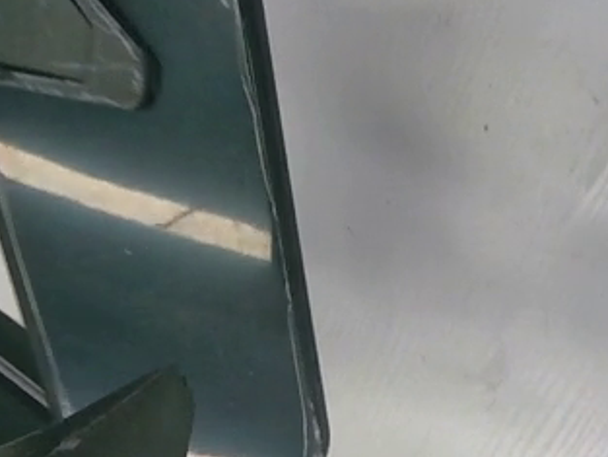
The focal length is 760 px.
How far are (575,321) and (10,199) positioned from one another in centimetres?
19.6

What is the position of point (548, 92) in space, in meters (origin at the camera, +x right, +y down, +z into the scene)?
(0.092, -0.051, 0.278)

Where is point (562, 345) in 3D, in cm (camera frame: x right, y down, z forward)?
(9.9, 4.5, 28.0)

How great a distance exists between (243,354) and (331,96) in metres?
0.154

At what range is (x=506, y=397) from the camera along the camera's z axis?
0.291 metres

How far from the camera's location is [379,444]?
1.044ft

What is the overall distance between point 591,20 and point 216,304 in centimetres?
17.5

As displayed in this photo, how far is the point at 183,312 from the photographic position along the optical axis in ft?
0.646

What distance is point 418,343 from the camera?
30.8 centimetres

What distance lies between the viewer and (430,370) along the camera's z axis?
306mm

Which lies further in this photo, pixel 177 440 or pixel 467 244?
pixel 467 244

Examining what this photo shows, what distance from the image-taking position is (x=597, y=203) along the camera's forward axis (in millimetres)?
271

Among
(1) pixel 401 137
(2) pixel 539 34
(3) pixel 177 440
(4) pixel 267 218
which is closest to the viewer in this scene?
(3) pixel 177 440

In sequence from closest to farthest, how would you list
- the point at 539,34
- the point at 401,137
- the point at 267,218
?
the point at 267,218 → the point at 539,34 → the point at 401,137

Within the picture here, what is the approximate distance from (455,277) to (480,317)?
0.019 metres

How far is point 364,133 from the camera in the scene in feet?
1.032

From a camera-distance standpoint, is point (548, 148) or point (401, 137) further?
point (401, 137)

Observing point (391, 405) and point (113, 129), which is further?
point (391, 405)

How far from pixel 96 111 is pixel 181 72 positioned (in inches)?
0.91

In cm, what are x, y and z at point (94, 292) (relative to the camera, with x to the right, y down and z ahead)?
(-5.2, 1.7, 20.1)

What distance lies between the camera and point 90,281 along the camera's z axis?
0.200 metres

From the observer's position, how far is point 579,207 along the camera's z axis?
0.901 ft

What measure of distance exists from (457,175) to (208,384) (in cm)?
14.3
